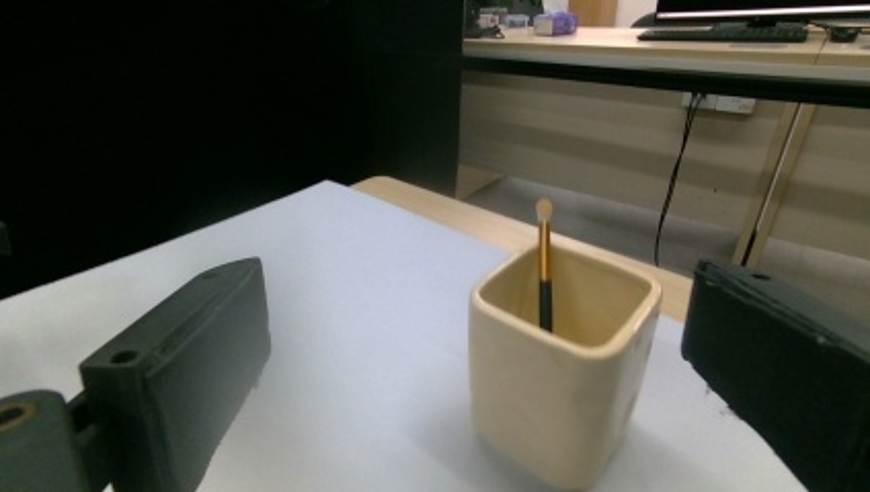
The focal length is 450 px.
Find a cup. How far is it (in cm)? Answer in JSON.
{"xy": [557, 380], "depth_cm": 20.8}
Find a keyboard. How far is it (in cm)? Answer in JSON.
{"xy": [780, 33], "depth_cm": 123.6}
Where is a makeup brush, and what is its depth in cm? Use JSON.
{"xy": [544, 206], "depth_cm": 26.8}
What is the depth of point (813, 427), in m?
0.066
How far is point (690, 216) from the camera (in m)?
1.382
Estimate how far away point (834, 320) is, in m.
0.066
